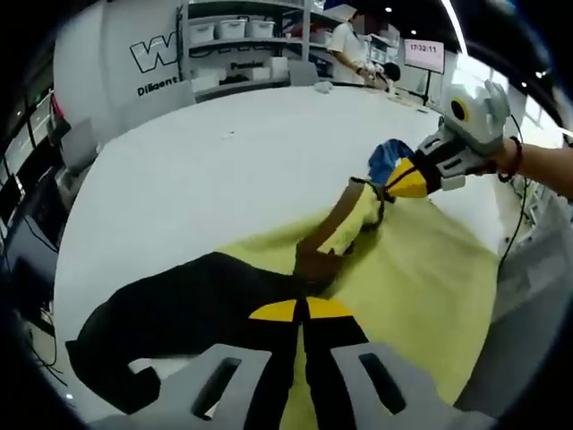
Question: How far is pixel (312, 276) located from the white table at (224, 170)?
Answer: Close to 23.5cm.

Question: distance from camera to pixel (406, 188)?
Answer: Somewhere near 18.4cm.

Question: Is the camera closer to pixel (419, 208) than to the white table at (224, 170)?
Answer: Yep

Question: How do pixel (144, 263) and pixel (312, 276) compare, which is closer to the camera?
Answer: Pixel (312, 276) is nearer.

Question: Does pixel (233, 219) lie farther from the camera than pixel (273, 287)?
Answer: Yep

